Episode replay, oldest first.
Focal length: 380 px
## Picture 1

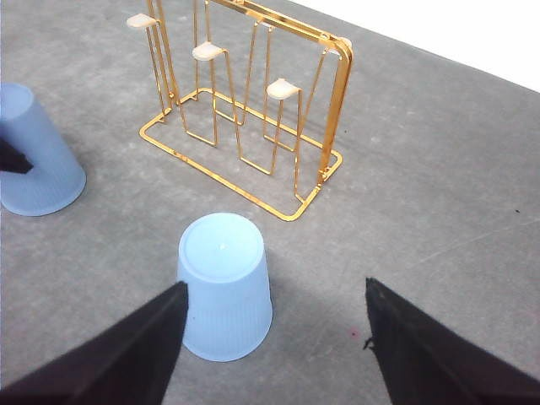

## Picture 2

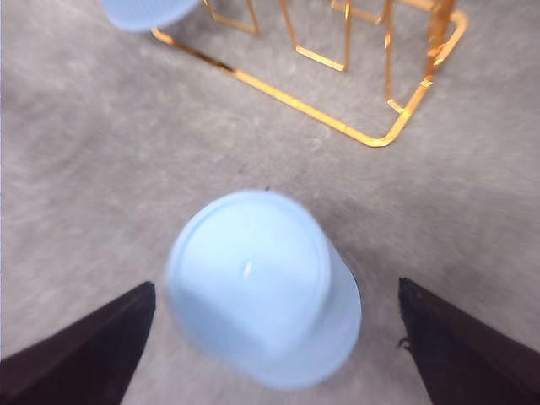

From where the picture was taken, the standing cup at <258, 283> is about 4.9 inches away.
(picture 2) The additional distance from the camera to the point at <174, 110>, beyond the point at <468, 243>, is 2.8 inches.
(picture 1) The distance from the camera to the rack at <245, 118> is 20.0 inches.
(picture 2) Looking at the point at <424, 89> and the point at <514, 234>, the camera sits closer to the point at <514, 234>.
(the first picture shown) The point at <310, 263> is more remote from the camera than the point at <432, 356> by 11.5 inches.
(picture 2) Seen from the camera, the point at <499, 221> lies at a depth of 8.8 inches.
